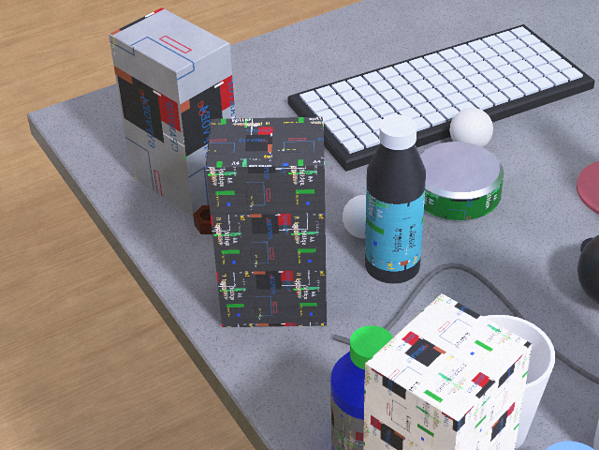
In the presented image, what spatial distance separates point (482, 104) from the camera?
3.752 feet

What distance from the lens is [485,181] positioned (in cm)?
102.1

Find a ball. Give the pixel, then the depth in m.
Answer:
(472, 127), 1.083 m

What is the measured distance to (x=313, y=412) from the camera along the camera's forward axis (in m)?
0.868

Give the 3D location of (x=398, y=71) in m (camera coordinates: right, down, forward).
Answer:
(0.107, -0.165, 1.197)

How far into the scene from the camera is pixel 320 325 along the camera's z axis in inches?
36.86

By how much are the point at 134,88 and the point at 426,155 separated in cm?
28.1

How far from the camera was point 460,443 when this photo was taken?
63.6cm

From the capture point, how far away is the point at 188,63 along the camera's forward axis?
949mm

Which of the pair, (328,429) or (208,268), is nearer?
(328,429)

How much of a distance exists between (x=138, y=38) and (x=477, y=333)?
464mm

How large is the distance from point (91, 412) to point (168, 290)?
2.851 feet

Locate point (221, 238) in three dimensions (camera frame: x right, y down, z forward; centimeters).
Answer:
(-6.1, 1.1, 87.1)

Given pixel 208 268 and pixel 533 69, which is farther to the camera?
pixel 533 69

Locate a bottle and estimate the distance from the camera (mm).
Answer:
(395,203), 913 mm

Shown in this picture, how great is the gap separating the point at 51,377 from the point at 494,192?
41.20 inches

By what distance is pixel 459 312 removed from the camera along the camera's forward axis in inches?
26.66

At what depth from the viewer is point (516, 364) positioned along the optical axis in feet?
2.135
